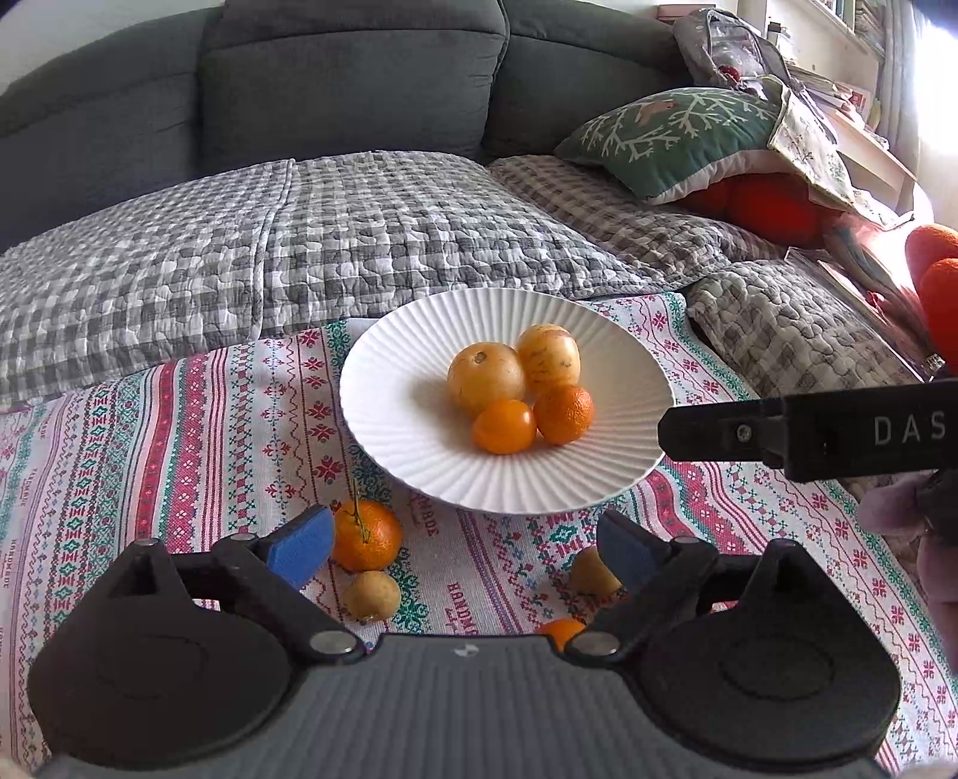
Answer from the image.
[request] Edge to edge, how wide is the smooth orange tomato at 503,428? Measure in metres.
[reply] 0.038 metres
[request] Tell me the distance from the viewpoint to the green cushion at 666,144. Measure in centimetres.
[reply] 45.5 centimetres
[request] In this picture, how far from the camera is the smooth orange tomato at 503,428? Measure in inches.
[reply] 10.2 inches
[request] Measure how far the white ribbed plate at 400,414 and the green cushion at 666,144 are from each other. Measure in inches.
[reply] 19.2 inches
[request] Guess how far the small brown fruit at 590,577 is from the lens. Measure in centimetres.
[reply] 20.5 centimetres
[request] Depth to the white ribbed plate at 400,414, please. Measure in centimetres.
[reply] 27.2 centimetres
